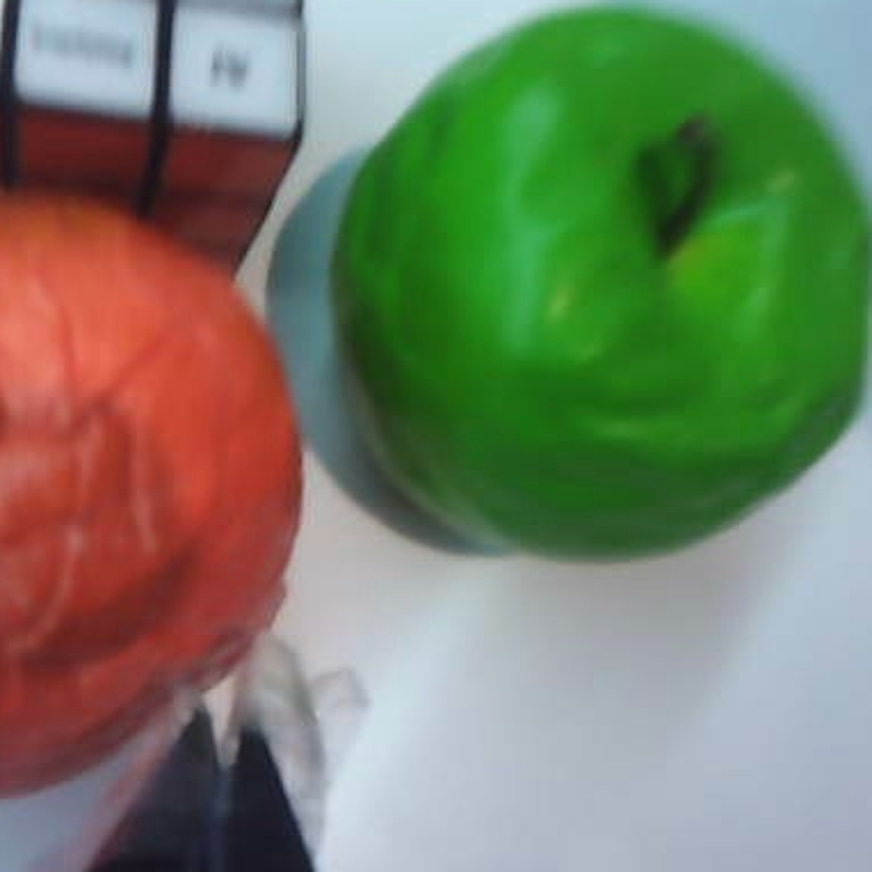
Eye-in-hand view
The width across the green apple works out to 8 cm.
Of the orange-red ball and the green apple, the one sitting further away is the green apple.
